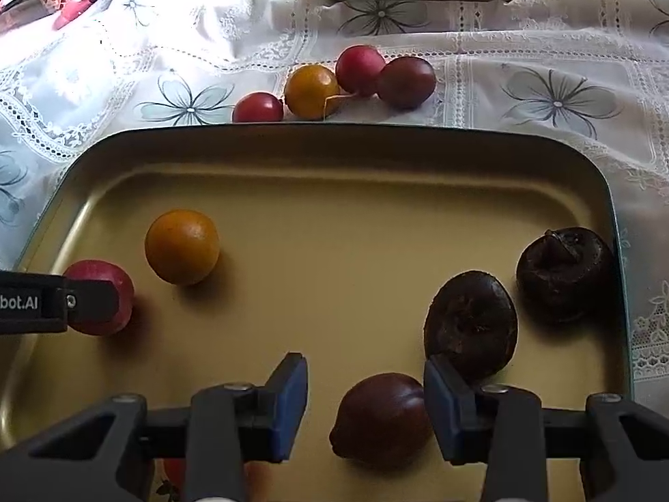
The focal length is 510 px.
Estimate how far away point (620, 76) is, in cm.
32.1
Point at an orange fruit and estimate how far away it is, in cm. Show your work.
Location: (183, 248)
Endpoints: (182, 209), (182, 288)
Apparent span = 288 - 209 = 79 px
Real span ~ 4.0 cm
Depth = focal length * real span / apparent span = 510 * 4.0 / 79 = 25.8 cm
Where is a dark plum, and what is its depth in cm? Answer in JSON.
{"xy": [383, 421], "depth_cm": 15.8}
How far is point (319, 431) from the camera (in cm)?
20.8
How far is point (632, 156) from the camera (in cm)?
27.6
